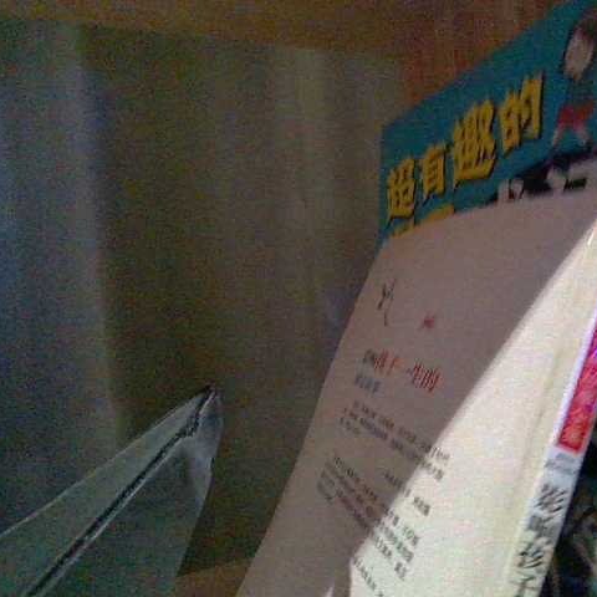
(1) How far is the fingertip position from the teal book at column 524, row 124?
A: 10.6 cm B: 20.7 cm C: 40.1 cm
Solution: A
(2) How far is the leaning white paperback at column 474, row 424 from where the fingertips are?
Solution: 2.9 cm
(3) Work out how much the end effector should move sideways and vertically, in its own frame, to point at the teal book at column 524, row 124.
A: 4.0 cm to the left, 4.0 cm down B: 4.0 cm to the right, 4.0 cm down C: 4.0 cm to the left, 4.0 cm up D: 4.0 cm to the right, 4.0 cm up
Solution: D
